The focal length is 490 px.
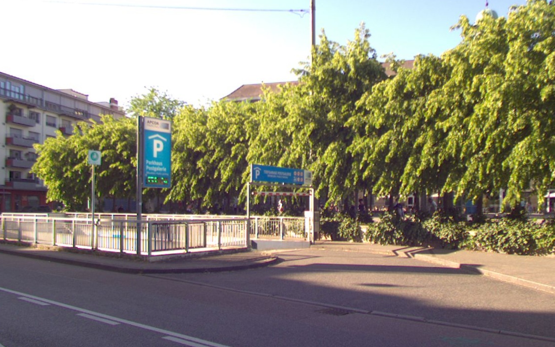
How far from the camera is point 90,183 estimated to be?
33.9 meters

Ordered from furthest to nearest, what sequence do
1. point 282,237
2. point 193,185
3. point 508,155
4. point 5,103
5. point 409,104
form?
point 5,103
point 193,185
point 282,237
point 409,104
point 508,155

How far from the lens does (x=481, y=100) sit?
15.1 meters

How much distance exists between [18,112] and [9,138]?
4429 millimetres

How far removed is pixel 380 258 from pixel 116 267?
7831mm

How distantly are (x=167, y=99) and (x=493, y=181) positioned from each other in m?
44.1

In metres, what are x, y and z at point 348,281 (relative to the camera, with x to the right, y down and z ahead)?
(1.53, 2.26, 10.54)

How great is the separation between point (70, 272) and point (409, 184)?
11257 millimetres

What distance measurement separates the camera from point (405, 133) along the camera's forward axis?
657 inches

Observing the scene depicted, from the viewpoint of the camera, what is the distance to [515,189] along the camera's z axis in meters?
14.2

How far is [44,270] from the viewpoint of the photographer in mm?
12239

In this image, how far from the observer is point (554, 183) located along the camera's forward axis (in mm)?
13509

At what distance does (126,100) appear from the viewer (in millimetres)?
52031

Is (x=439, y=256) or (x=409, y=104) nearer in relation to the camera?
(x=439, y=256)

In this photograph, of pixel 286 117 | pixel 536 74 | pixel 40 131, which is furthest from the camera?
pixel 40 131

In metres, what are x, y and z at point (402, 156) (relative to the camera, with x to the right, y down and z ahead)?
(4.28, -0.56, 17.03)

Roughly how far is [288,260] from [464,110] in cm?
699

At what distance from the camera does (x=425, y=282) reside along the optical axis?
10.4 metres

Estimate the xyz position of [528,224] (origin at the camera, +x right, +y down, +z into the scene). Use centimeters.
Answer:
(721, 145, 1437)

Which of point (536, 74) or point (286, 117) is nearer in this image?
point (536, 74)

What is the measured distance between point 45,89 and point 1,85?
756 centimetres

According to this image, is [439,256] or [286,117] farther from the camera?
[286,117]

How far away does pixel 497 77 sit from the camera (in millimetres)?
13807
